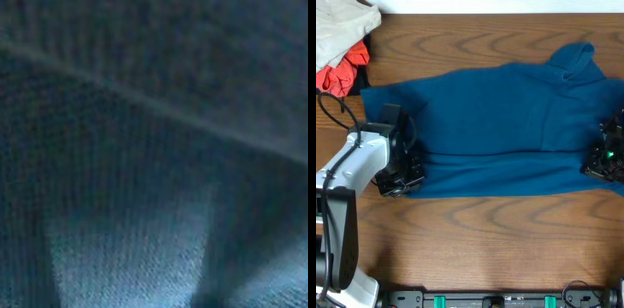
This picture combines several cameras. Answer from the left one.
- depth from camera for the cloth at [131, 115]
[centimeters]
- roughly 7.7cm
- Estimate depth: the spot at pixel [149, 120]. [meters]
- roughly 0.078m
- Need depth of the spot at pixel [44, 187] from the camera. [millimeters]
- roughly 79mm
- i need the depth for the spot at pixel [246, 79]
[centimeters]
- roughly 7.1cm
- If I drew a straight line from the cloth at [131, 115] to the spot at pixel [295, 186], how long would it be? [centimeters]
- roughly 3.0cm
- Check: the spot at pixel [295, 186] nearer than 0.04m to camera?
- no
